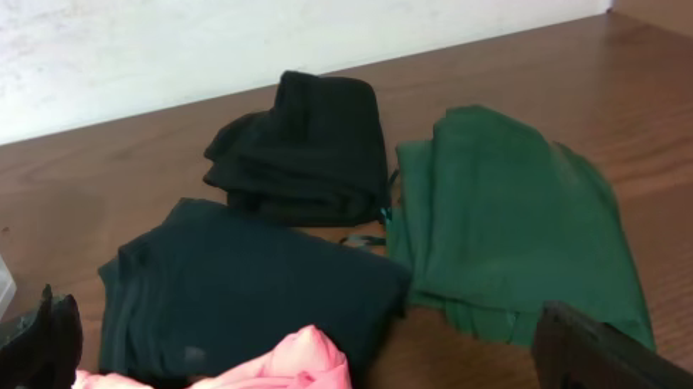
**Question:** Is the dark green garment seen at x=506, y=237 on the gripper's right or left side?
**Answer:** Right.

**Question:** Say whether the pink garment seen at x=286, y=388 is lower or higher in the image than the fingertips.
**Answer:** Lower.

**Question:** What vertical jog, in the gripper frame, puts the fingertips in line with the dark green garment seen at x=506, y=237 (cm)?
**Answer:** Down 7.5 cm.

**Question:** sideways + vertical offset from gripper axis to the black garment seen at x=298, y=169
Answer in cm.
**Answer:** Left 0.6 cm; down 7.3 cm.

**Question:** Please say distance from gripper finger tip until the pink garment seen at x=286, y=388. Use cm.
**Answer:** Approximately 12.9 cm.

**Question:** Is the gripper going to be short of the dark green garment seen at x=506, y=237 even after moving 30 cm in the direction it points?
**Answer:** No.

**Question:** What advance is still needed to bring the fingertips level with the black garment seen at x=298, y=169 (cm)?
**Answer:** Approximately 23.9 cm.

